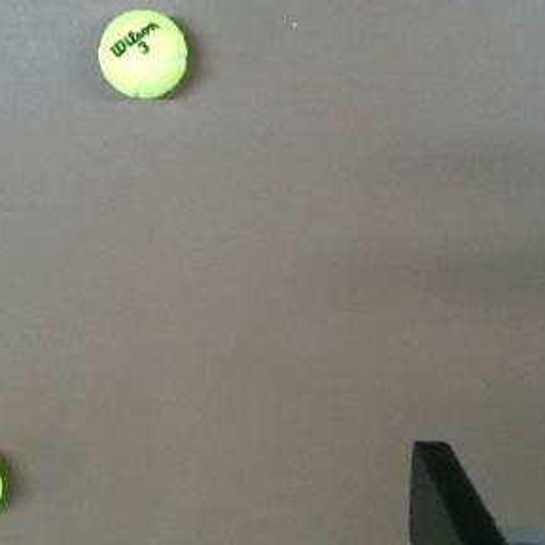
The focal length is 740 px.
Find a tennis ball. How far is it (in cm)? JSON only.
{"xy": [142, 53], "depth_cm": 55.4}
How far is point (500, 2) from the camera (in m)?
0.593
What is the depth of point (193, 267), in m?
0.643
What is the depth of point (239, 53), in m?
0.609
